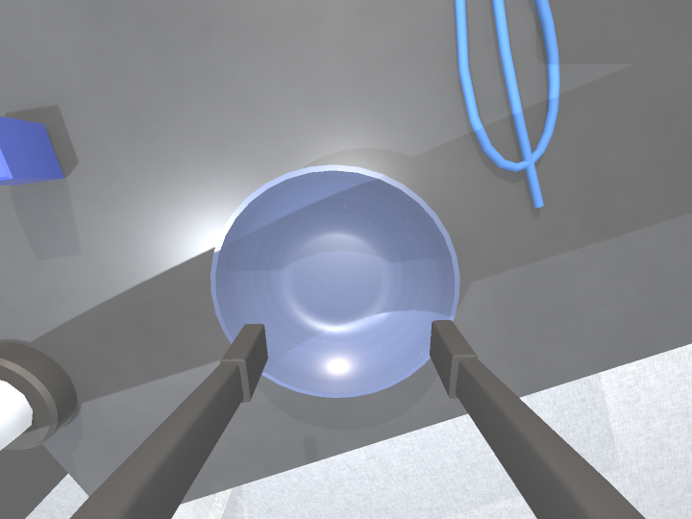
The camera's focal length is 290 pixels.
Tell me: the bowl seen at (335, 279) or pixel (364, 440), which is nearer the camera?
the bowl seen at (335, 279)
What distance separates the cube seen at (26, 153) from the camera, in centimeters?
~17 cm
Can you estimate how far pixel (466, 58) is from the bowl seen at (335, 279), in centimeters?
~16 cm
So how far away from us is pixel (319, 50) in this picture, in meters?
~0.17 m
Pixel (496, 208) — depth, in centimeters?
~20 cm
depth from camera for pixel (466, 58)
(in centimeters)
~17 cm
